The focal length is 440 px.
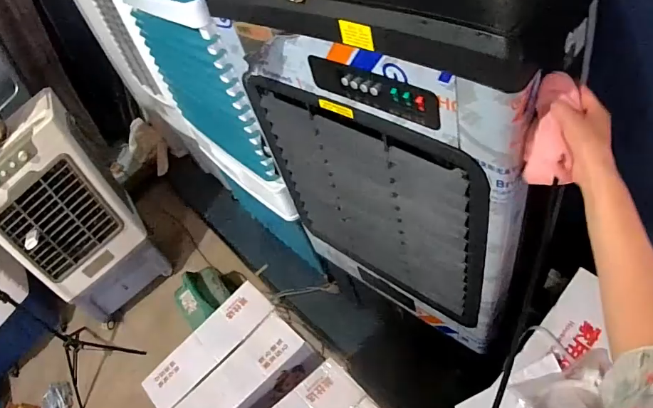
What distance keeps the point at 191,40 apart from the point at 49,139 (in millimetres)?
740

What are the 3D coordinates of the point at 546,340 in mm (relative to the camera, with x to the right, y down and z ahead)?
(417, 264, 737)

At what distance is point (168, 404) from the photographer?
0.833 metres

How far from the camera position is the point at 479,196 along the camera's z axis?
586 mm

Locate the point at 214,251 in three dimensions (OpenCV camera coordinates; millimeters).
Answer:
(-517, 214, 1967)

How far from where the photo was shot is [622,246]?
0.341 m

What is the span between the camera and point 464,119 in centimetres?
49.7

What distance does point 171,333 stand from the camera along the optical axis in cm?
171.1

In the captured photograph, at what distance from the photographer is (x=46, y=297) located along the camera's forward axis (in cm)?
189.9

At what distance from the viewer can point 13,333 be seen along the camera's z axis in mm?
1625

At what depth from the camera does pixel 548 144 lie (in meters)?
0.458

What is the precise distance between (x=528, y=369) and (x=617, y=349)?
42.4cm

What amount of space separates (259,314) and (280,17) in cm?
60.7

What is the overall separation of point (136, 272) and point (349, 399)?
137.1 centimetres

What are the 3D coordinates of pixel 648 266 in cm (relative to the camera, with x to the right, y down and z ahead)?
(28.9, 5.6, 31.5)

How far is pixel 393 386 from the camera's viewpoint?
1330mm
